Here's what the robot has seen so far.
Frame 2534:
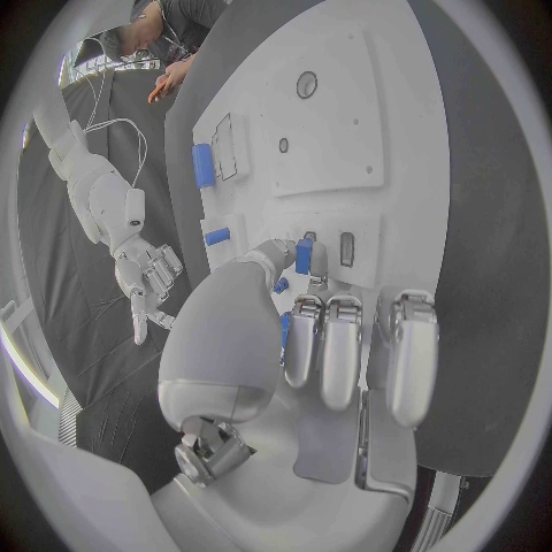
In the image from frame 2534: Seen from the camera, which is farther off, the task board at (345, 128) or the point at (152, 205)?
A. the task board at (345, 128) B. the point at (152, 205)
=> B
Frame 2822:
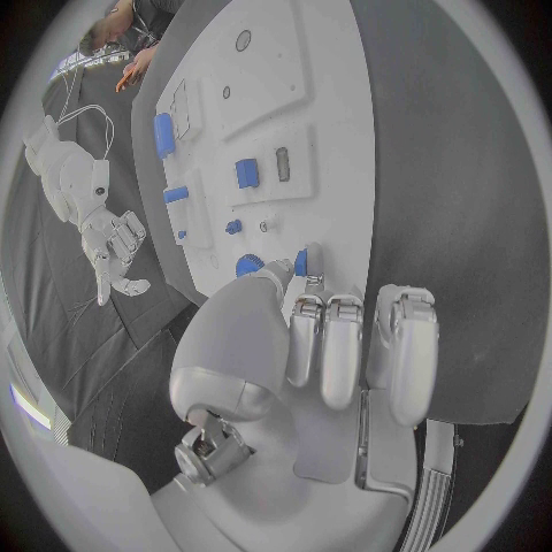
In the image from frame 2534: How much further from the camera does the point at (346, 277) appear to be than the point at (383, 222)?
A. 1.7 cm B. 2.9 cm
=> B
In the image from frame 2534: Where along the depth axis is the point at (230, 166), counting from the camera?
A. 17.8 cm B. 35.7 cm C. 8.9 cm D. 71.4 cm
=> A
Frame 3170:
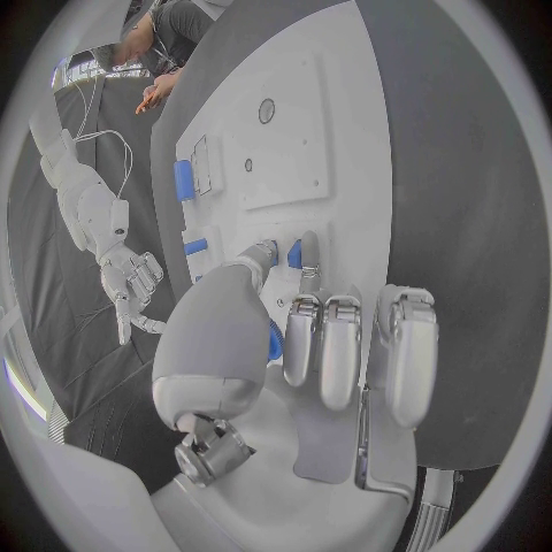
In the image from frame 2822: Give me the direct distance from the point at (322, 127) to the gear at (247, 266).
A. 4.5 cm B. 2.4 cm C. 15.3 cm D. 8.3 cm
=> C
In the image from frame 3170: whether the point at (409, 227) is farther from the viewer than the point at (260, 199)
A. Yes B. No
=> B
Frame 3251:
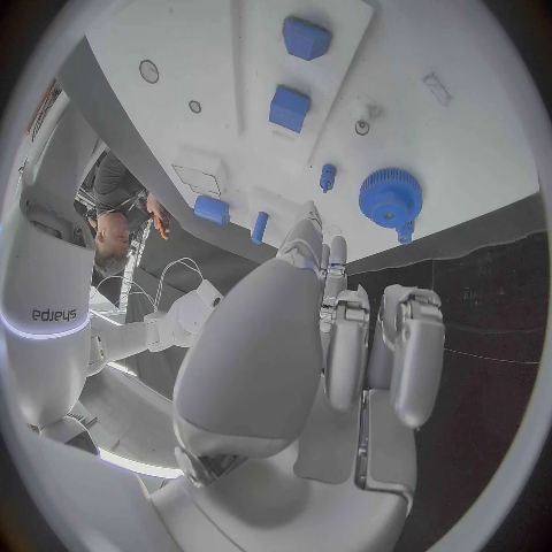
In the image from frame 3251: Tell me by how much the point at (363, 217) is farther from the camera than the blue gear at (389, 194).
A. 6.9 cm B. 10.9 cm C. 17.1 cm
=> A
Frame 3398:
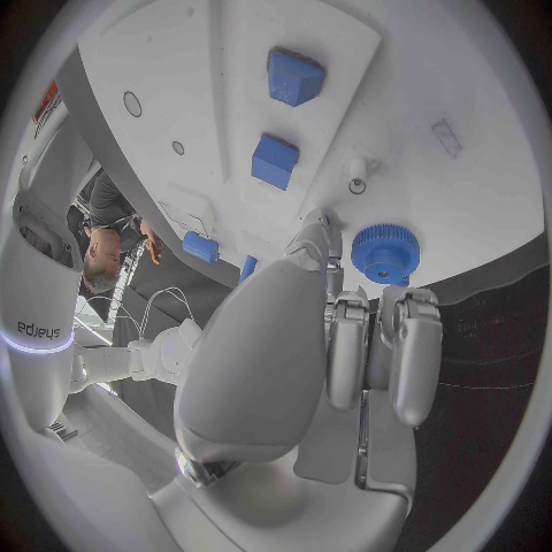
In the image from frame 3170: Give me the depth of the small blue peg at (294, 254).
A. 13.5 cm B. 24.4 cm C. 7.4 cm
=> A
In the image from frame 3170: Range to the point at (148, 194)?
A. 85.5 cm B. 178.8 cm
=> A
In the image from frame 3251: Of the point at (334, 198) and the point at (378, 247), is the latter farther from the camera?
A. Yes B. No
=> A
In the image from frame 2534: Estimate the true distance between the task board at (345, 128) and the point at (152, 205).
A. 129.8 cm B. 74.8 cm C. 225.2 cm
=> A
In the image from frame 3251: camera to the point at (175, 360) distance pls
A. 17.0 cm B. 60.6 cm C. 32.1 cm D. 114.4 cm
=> D
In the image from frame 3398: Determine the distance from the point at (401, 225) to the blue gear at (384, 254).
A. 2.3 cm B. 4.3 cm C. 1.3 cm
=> A
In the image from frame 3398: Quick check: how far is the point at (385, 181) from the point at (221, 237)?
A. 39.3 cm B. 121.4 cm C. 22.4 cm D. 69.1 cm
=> C
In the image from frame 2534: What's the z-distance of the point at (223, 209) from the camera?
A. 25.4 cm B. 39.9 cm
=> A
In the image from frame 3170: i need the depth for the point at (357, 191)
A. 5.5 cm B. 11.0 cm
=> B
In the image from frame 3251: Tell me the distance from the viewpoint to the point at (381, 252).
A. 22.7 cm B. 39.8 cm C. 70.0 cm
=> A
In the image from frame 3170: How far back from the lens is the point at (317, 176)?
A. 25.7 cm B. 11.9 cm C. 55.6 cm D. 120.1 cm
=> B
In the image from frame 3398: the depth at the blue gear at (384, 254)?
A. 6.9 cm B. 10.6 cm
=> B
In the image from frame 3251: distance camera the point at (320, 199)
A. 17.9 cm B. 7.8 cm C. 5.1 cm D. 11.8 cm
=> A
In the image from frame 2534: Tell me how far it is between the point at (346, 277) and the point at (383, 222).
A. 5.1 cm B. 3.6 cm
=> A
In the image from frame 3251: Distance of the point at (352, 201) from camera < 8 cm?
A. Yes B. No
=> B
